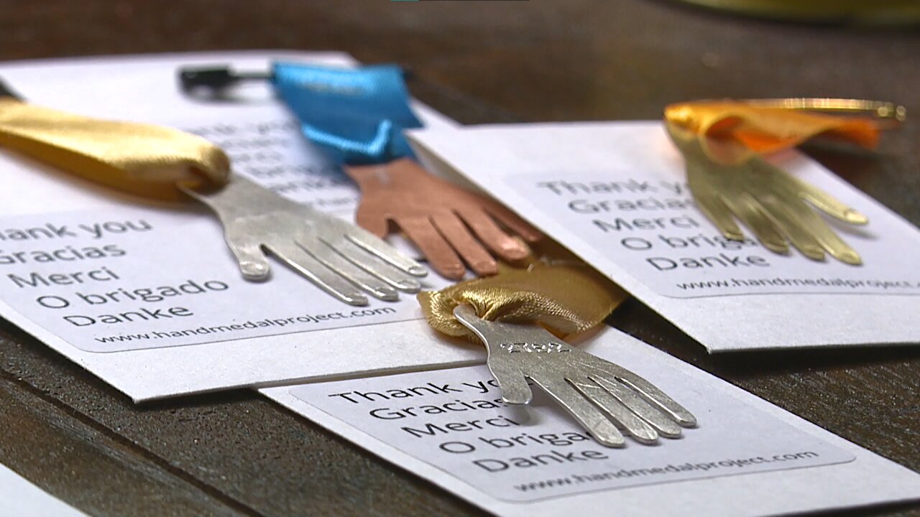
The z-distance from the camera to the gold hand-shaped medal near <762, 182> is 35.6 centimetres.
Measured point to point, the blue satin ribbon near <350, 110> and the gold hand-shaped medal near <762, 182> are 10.2 centimetres apart.
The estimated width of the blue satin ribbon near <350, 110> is 2.4 centimetres.
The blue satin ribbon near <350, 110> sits 38.6 centimetres from the camera.
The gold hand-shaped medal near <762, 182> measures 3.2 centimetres across.
